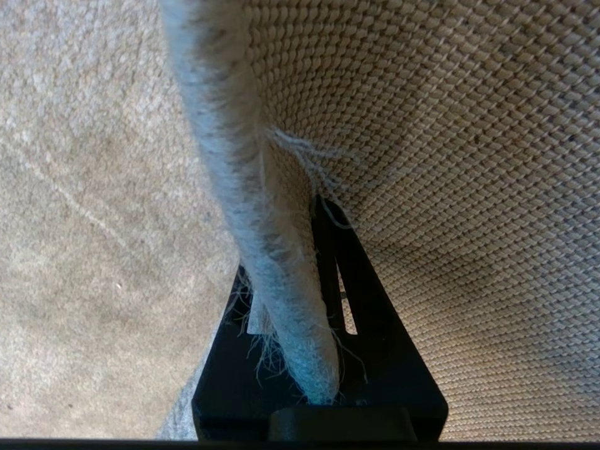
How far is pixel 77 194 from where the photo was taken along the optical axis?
0.191 meters

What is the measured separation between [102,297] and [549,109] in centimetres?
24.0

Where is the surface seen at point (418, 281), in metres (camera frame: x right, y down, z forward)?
(0.053, 0.025, 0.183)

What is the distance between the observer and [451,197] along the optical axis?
16.2 centimetres

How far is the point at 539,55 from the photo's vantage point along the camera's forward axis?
0.129 metres

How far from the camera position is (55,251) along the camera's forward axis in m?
0.213

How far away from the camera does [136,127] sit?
171mm

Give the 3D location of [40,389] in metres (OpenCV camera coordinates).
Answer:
(-0.208, 0.132, 0.297)

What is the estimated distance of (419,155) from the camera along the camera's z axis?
15.4 centimetres

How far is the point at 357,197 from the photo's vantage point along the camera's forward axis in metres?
0.166

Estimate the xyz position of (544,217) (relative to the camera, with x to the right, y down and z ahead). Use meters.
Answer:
(0.094, -0.003, 0.161)

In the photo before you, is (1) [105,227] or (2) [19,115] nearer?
(2) [19,115]

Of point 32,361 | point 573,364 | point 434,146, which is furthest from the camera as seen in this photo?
point 32,361

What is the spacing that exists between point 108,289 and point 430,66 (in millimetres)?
206

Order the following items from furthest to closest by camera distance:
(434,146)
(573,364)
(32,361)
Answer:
(32,361)
(573,364)
(434,146)

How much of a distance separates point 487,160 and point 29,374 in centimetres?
33.7

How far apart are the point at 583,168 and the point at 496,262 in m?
0.048

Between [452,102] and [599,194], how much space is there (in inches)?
2.53

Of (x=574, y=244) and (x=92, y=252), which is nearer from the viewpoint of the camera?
(x=574, y=244)

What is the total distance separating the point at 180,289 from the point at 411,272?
130 mm

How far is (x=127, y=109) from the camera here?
0.546ft

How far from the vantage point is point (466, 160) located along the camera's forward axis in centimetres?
15.3

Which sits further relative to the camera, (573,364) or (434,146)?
(573,364)
